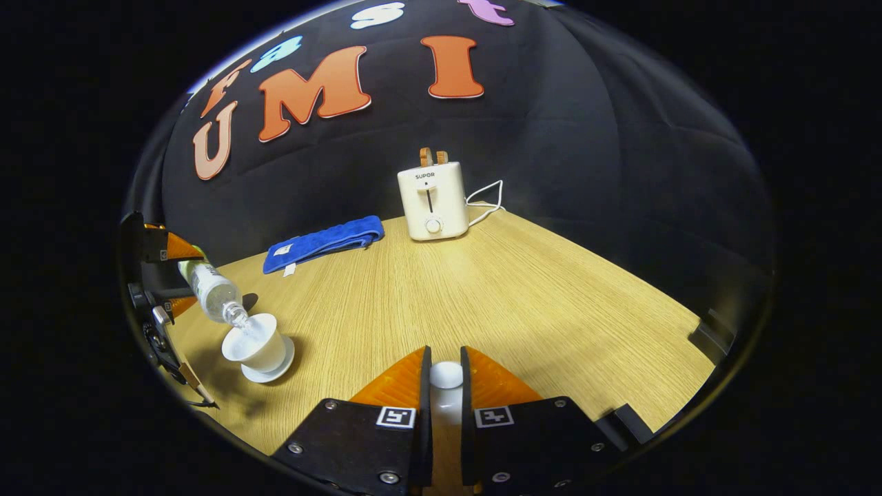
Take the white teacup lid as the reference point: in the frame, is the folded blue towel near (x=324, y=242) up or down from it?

up

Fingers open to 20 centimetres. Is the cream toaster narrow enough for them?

yes

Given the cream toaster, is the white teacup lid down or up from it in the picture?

down

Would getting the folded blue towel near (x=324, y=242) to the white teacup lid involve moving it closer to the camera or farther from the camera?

closer

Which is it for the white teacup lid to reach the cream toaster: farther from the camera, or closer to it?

farther

